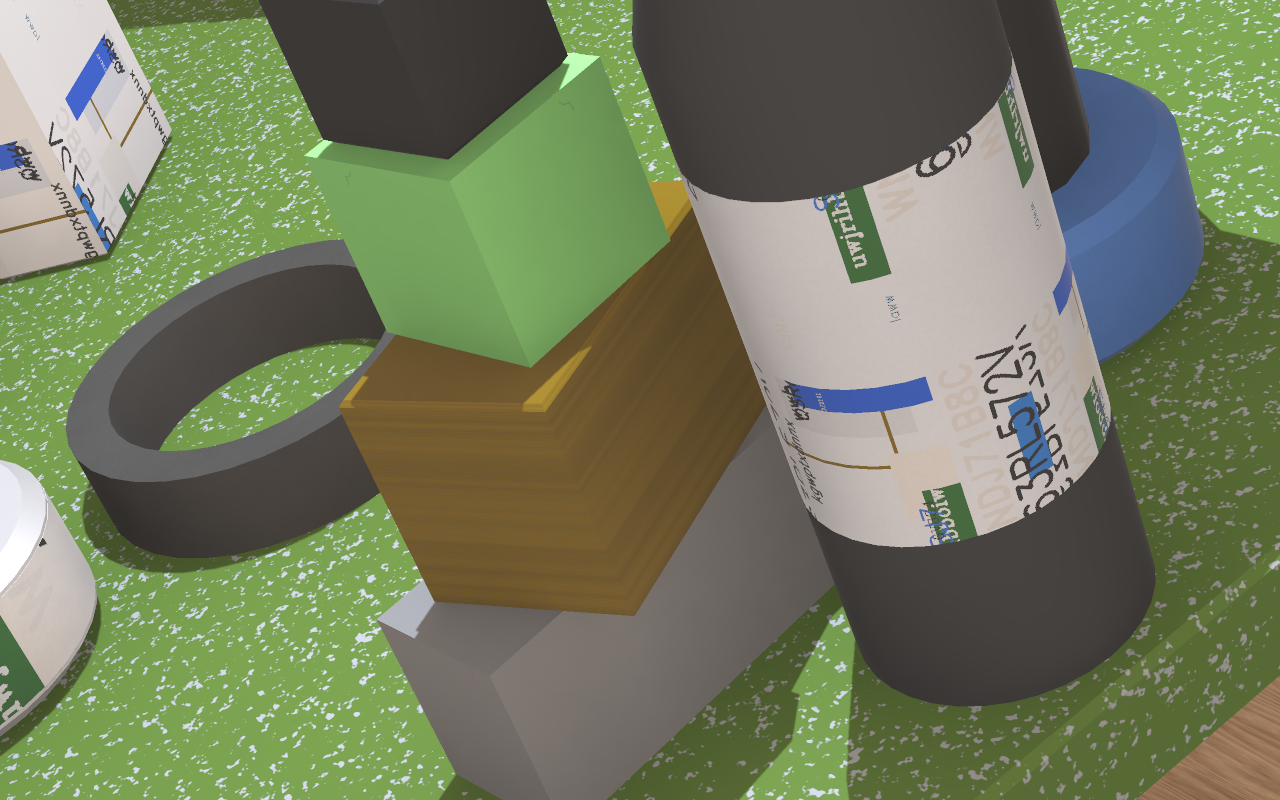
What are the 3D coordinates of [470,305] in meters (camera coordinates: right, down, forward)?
(-0.030, -0.017, 0.433)

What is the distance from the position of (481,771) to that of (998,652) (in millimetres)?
105

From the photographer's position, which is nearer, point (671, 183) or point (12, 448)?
point (671, 183)

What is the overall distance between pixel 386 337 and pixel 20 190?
185 millimetres

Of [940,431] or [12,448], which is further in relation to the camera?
[12,448]

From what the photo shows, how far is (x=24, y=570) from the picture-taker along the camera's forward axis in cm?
55.2

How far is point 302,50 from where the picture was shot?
16.66 inches

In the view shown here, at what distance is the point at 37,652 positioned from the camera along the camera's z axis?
55.5cm

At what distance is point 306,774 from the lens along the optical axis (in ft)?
1.681

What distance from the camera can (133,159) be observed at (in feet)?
2.521

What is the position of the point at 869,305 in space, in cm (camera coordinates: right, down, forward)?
(3.8, -1.6, 41.1)

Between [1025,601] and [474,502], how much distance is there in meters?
0.101

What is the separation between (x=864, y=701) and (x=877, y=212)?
11.5cm

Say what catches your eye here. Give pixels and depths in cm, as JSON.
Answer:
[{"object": "block", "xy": [565, 440], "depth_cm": 42.7}]

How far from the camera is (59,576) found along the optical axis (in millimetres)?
565

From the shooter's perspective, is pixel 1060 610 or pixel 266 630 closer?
pixel 1060 610

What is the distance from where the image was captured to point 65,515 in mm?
629

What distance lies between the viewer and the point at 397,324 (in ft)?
1.492
